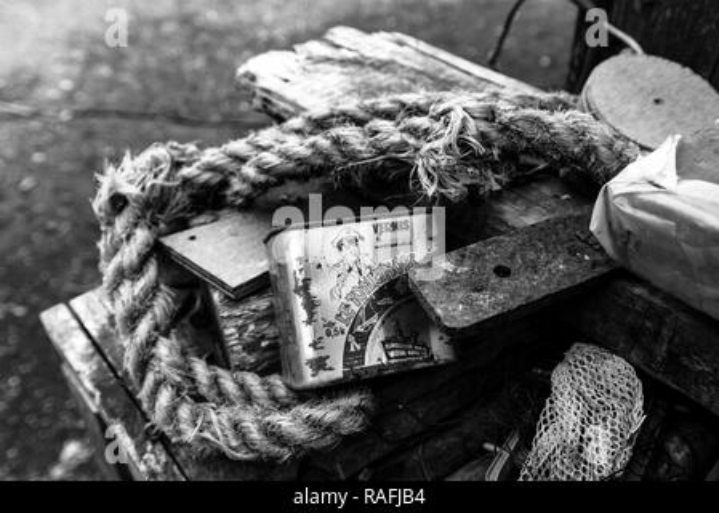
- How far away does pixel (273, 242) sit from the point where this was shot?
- around 0.792 m
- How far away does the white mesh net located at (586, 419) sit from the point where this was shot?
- around 0.760 m
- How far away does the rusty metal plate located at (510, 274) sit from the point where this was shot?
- around 0.757 m
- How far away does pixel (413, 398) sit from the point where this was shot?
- around 0.832 m
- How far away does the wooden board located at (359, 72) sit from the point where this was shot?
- around 1.062 m
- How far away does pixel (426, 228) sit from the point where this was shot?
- around 0.812 m
